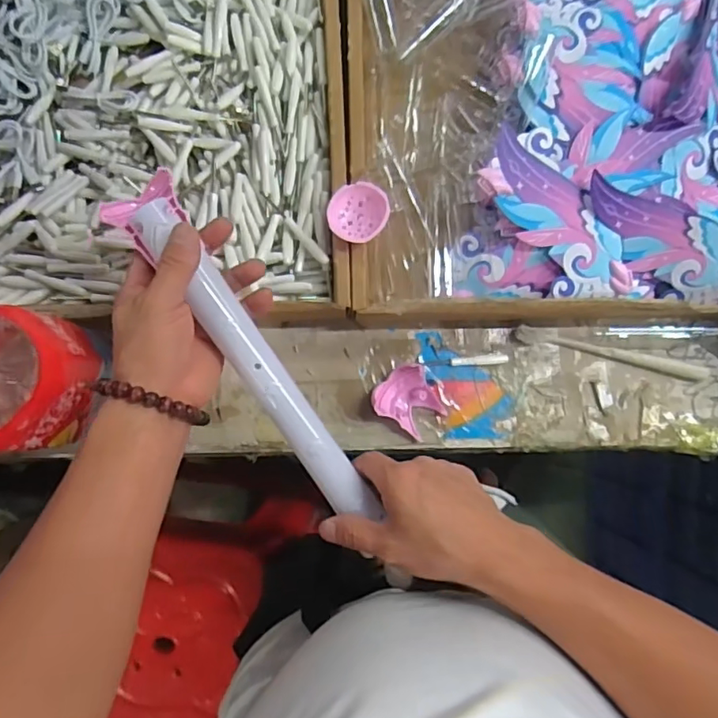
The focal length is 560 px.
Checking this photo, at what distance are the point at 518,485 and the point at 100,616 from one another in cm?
102.8

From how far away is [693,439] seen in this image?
19.99 inches

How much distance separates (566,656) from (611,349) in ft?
0.92

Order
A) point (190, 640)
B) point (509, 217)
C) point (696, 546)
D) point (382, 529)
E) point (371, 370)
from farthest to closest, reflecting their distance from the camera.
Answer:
point (696, 546), point (190, 640), point (371, 370), point (509, 217), point (382, 529)

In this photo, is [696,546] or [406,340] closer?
[406,340]

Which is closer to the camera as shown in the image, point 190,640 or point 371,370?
point 371,370

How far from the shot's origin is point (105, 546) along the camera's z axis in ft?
1.01

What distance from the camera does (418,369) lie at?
19.46 inches

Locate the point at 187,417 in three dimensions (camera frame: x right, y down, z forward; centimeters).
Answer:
(-10.8, 3.7, 35.1)

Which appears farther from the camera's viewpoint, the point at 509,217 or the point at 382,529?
the point at 509,217

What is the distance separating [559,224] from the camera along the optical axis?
0.47 m

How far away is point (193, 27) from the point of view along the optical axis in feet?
1.64

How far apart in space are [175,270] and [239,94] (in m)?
0.24

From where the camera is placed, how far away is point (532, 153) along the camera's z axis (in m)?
0.45

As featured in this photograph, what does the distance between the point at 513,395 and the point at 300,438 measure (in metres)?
0.22

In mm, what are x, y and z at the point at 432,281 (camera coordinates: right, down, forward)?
(65, -68, 489)

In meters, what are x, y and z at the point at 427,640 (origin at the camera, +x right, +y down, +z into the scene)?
(0.039, 0.159, 0.316)

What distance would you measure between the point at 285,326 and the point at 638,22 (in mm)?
395

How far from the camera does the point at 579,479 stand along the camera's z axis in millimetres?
1184

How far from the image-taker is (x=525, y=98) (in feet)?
1.52

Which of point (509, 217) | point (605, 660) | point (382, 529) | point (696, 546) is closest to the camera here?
point (605, 660)

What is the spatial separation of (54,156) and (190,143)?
123 mm

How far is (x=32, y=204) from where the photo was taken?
1.600ft
